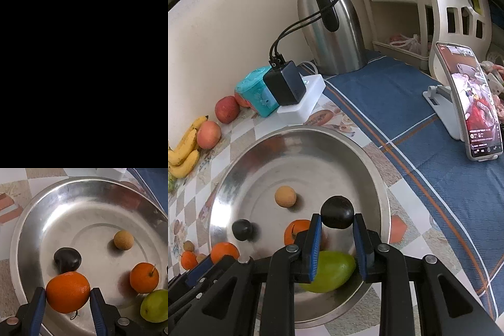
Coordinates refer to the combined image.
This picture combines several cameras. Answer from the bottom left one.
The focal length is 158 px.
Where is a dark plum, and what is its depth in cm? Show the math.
Position in the image: (67, 260)
Edges: (54, 262), (81, 256)
Apparent size = sqrt((81 - 54)^2 + (262 - 256)^2) = 28 px
True size ≈ 2.8 cm
Depth = focal length * true size / apparent size = 158 * 2.8 / 28 = 15.8 cm
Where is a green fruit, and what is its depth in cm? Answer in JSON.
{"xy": [158, 306], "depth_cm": 14.1}
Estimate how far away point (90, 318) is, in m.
0.15
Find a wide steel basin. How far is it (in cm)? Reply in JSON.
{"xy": [38, 213], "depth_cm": 17.1}
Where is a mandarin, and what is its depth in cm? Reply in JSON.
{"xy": [67, 292], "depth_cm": 11.3}
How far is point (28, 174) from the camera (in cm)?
22.9
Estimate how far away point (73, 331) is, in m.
0.14
